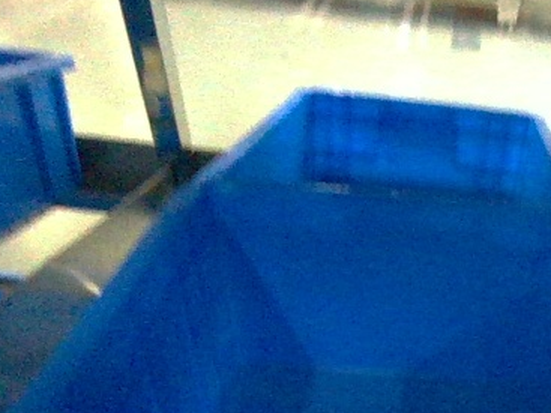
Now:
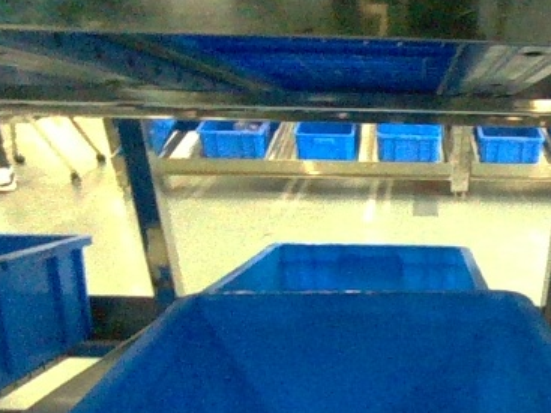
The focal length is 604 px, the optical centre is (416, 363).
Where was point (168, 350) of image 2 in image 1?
[171, 273]
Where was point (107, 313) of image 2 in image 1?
[98, 157]
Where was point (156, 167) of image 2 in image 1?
out of view
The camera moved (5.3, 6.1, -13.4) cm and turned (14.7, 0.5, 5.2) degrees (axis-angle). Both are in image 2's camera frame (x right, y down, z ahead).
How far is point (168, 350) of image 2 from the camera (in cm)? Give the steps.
Match in image 1: (171, 273)
Lens distortion: small
Without the rotation = (171, 273) rotated by (-14.7, -0.5, -5.2) degrees = (165, 452)
Disparity in y = 452 − 350 = 102 px
Pixels from centre = 452 − 363 = 89 px
Depth = (focal length × move down − pixels from centre × move ahead) / disparity = (604 × 6.1 − 89 × (-13.4)) / 102 = (3684.4 − (-1192.6)) / 102 = 4877 / 102 = 47.8 cm
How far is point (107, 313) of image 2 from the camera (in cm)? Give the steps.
Match in image 1: (98, 157)
Lens distortion: small
Without the rotation = (98, 157) rotated by (-14.7, -0.5, -5.2) degrees = (96, 347)
Disparity in y = 347 − 313 = 34 px
Pixels from centre = 347 − 363 = -16 px
Depth = (focal length × move down − pixels from centre × move ahead) / disparity = (604 × 6.1 − (-16) × (-13.4)) / 34 = (3684.4 − 214.4) / 34 = 3470 / 34 = 102.1 cm
